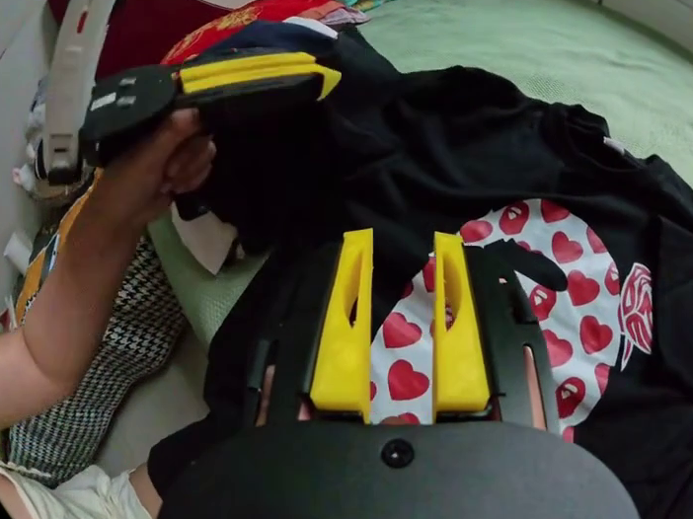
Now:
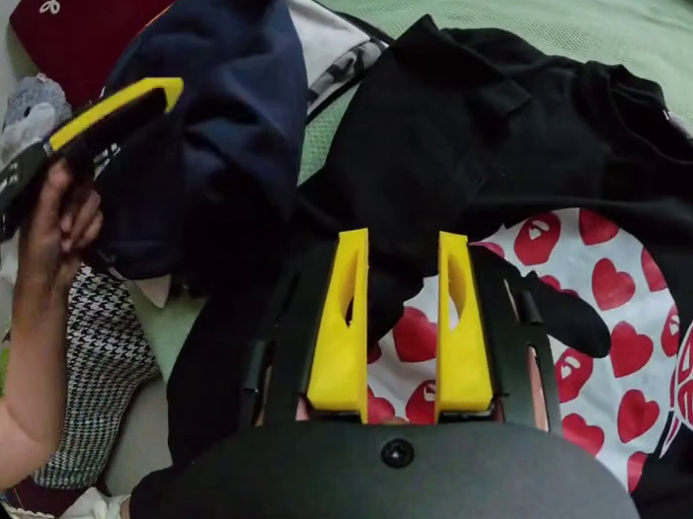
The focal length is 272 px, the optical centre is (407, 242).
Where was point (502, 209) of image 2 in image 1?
[491, 199]
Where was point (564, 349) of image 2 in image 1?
[535, 285]
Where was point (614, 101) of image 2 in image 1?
[569, 131]
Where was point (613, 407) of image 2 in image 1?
[575, 327]
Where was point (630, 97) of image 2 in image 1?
[581, 128]
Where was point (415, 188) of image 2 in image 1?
[434, 185]
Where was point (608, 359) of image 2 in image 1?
[567, 293]
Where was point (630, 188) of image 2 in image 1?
[577, 188]
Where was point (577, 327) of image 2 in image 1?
[543, 273]
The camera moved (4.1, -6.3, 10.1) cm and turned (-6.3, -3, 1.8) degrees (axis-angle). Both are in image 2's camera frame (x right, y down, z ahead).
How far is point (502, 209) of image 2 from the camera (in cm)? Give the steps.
Match in image 1: (491, 199)
Lens distortion: small
With the camera's turn undone = (491, 199) rotated by (6.3, 3, -1.8) degrees = (507, 164)
Parallax in y = 164 - 209 = -45 px
Pixels from centre = 164 - 242 = -78 px
Depth = (focal length × move down - pixels from centre × move ahead) / parallax = (272 × (-6.3) - (-78) × 10.1) / (-45) = (-1713.6 - (-787.8)) / (-45) = -925.8 / (-45) = 20.6 cm
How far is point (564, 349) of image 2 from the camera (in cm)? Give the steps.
Match in image 1: (535, 285)
Lens distortion: too large to triangulate
Depth ≈ 16.5 cm
